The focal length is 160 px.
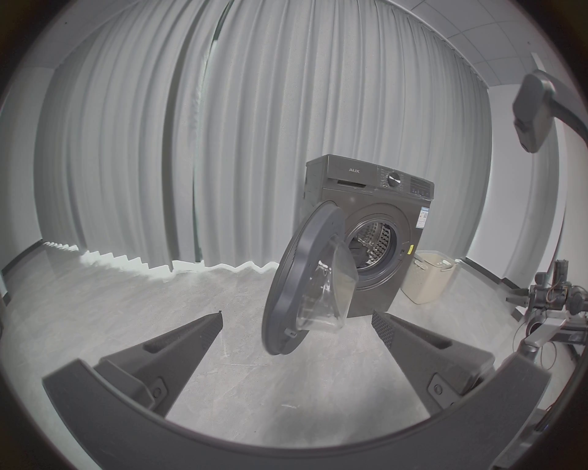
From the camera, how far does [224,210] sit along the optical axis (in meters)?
1.066

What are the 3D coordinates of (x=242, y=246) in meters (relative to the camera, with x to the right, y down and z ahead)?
(-0.398, 0.094, 1.210)

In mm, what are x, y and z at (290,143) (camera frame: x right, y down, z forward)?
(-20, -603, 958)

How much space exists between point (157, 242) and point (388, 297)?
155.3cm

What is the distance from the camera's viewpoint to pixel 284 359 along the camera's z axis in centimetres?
60.3

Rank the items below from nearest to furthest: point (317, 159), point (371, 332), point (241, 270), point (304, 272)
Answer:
point (304, 272) < point (317, 159) < point (371, 332) < point (241, 270)

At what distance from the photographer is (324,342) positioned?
70.2 centimetres

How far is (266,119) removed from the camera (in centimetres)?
86.5

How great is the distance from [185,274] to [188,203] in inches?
21.32

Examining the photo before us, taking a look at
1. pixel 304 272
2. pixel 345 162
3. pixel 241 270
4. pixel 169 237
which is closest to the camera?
pixel 304 272

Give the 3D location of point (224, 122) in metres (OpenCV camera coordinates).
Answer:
(-0.440, -0.724, 0.839)

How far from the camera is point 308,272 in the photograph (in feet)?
0.951

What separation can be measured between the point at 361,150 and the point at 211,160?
1052mm

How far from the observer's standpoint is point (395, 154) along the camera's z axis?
1.046 metres

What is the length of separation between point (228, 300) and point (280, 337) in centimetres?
76.6

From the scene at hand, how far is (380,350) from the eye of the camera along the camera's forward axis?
0.643 metres

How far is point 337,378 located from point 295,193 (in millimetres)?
1079

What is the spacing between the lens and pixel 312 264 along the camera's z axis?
299 mm

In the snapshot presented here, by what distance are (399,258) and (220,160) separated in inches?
48.10

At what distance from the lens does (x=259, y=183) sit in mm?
1035

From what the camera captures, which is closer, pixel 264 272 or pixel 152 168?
pixel 152 168

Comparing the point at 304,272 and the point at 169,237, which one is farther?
the point at 169,237

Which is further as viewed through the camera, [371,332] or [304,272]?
[371,332]
